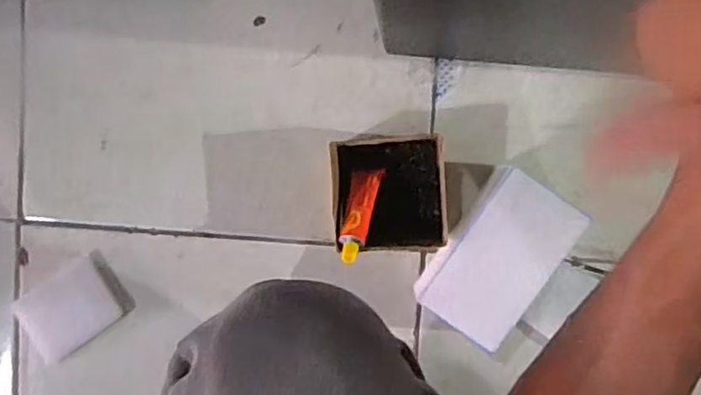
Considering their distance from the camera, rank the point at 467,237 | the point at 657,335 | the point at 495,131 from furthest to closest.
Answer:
the point at 495,131
the point at 467,237
the point at 657,335

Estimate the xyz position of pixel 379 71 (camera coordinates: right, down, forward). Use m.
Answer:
(0.026, -0.115, 0.569)

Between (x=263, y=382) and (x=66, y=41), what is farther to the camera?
(x=66, y=41)

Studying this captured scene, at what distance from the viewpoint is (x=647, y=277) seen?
0.748 ft

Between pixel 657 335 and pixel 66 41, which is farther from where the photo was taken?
pixel 66 41

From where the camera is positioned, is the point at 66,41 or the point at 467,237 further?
the point at 66,41

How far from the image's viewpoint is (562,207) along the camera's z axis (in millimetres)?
492

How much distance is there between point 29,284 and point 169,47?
10.28 inches

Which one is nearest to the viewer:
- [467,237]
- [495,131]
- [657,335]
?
[657,335]

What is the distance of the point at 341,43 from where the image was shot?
57.5 centimetres

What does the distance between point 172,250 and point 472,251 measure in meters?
0.283

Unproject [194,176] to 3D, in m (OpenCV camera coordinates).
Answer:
(-0.147, -0.019, 0.589)

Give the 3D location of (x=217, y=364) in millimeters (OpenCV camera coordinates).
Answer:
(-55, 68, 254)

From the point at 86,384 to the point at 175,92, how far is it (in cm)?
29.7

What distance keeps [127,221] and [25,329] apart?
0.145 metres

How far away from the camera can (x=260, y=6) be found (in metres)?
0.576

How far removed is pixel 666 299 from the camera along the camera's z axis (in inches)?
8.87

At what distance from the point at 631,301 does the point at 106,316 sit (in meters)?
0.504

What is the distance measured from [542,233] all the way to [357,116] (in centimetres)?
19.7

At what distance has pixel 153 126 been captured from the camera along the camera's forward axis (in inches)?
23.30

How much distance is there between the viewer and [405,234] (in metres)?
0.557

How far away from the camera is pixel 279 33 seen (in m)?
0.576

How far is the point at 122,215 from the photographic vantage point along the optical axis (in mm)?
596
